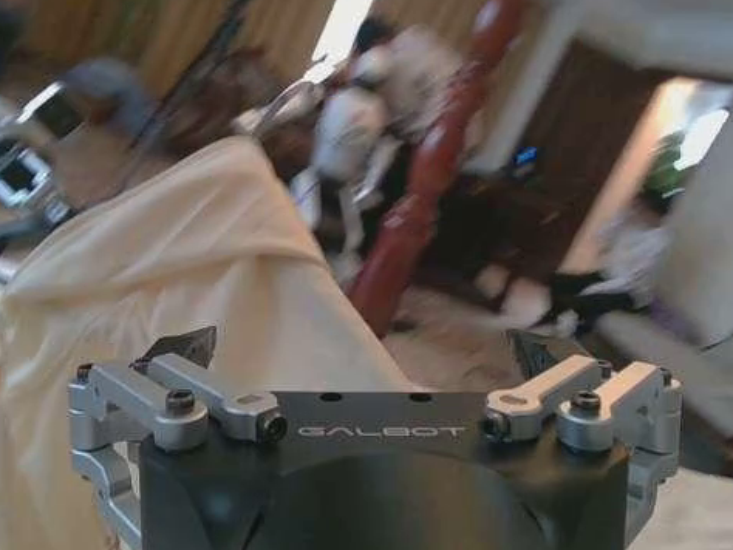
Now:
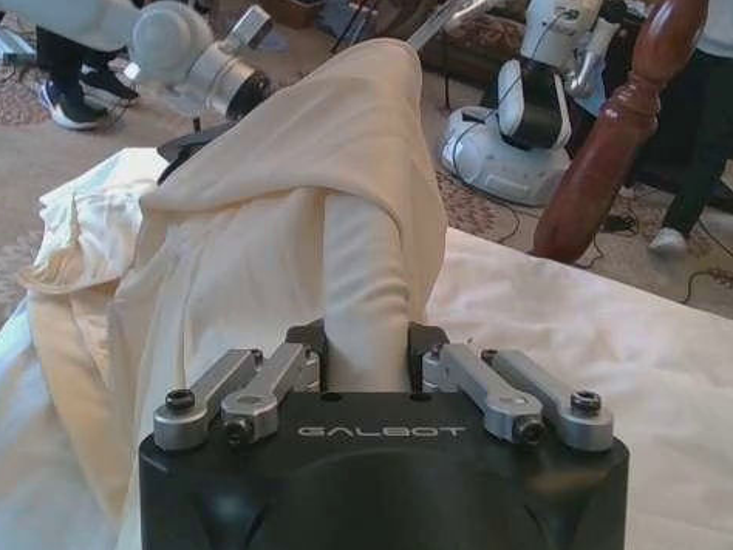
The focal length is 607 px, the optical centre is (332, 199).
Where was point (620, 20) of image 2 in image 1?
[400, 140]
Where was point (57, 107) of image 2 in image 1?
out of view
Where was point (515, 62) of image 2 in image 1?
[308, 173]
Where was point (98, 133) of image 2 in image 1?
out of view
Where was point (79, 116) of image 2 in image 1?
out of view
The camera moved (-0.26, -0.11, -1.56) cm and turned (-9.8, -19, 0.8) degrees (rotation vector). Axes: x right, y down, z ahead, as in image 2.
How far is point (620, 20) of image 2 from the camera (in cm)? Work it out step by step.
In image 1: (400, 140)
Lens distortion: small
Without the rotation = (400, 140) rotated by (9.8, 19, -0.8) degrees = (625, 17)
Parallax in x = 625 - 620 = 5 px, too small to triangulate
Depth by eye ≈ 255.0 cm
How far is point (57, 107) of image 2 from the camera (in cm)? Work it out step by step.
In image 1: out of view, so can't triangulate
Depth by eye ≈ 202.6 cm
